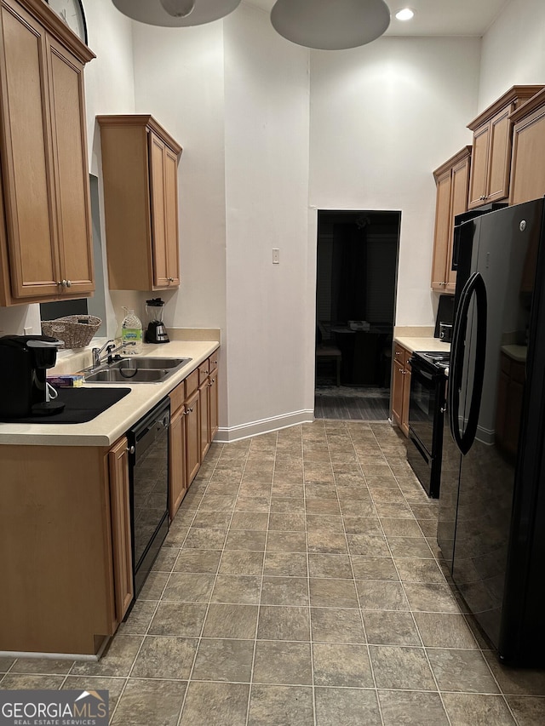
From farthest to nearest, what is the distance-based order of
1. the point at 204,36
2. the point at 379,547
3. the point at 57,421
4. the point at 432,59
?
the point at 432,59, the point at 204,36, the point at 379,547, the point at 57,421

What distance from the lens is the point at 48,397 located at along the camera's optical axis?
2156mm

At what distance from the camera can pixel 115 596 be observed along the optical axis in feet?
6.70

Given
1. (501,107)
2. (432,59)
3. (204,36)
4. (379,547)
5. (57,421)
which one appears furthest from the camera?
(432,59)

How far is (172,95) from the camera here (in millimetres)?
4293

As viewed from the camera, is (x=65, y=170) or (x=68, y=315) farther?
(x=68, y=315)

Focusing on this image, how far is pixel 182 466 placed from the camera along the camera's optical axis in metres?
3.22

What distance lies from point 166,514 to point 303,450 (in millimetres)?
1900

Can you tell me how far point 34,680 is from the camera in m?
1.92

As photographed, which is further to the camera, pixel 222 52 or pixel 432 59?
pixel 432 59

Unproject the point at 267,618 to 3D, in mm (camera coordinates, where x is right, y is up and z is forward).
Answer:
(-21, -1126, 2293)

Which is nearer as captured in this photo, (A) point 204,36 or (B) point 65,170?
(B) point 65,170

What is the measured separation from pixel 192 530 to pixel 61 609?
113cm

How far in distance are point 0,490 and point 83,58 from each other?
199 centimetres

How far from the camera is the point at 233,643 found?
2135mm

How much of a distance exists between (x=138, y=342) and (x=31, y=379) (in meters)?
2.00

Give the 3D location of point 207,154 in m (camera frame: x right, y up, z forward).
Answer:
(-0.54, 1.74, 4.33)

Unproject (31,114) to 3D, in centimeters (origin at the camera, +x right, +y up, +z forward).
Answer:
(-94, 97, 202)

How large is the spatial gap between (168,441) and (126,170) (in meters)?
1.99

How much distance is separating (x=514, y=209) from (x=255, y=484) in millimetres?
2561

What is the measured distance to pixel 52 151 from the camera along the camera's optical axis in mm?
2191

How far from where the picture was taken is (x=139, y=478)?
2.26 meters

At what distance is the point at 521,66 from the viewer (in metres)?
4.04
